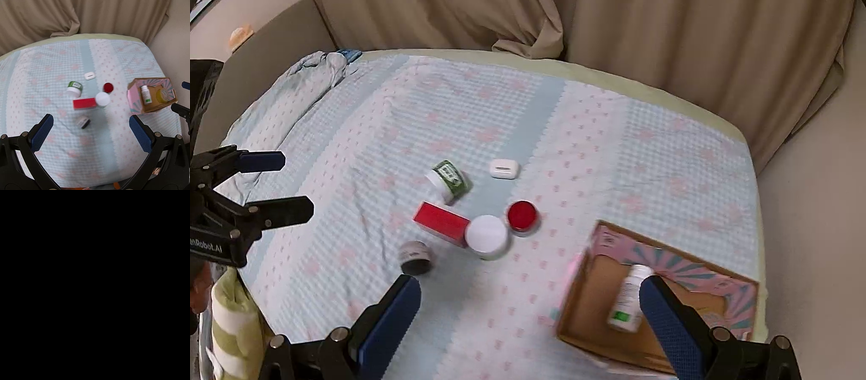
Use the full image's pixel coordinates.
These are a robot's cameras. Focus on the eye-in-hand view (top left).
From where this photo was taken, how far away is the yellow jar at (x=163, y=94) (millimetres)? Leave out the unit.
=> 446
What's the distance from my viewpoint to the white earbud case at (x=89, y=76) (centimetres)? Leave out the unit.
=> 47.0
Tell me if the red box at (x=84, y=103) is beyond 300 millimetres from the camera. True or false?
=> True
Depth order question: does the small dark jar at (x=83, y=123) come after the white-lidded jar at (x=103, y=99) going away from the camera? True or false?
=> False
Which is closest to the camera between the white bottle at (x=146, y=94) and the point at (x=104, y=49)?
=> white bottle at (x=146, y=94)
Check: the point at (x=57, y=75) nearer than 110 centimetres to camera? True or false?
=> True
